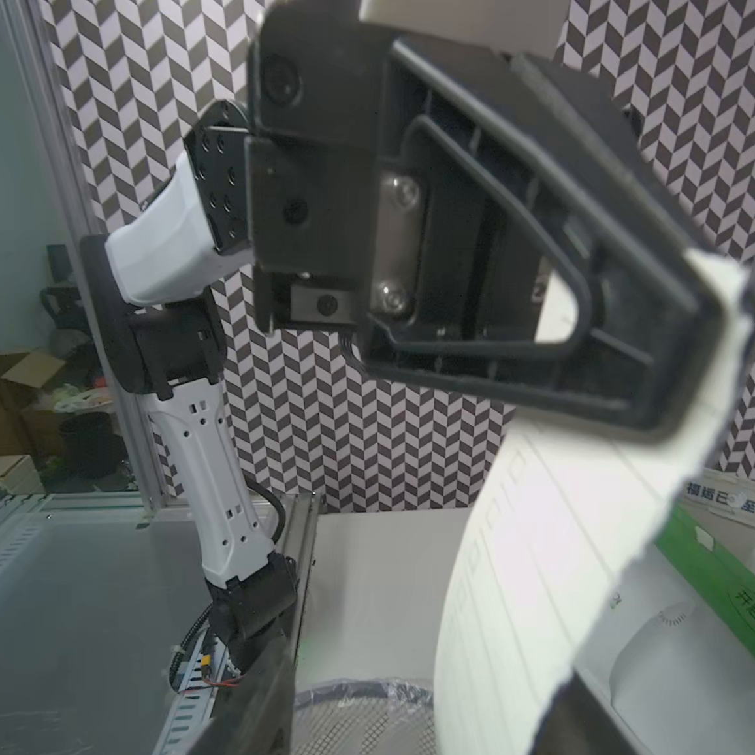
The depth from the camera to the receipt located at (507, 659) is 2.7 in.
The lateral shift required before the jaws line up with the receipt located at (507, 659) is 0.6 in right.
